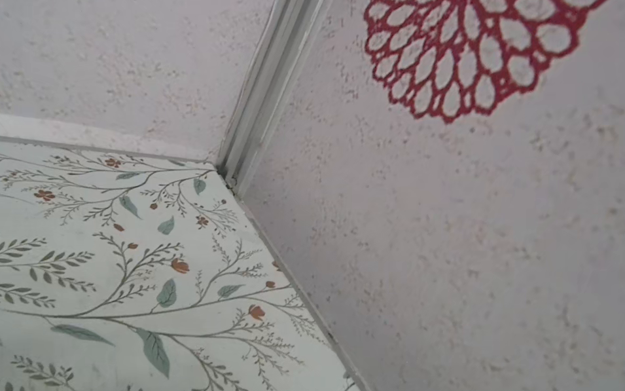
Please report how much more distance separates the camera from point [228, 150] than from point [502, 285]. Measure in millimeters.
225 millimetres
Is it point [360, 74] or point [108, 306] that's farther from the camera?
point [360, 74]
What's the distance to point [429, 29] from the camera position? Measure in millimeters.
411 millimetres
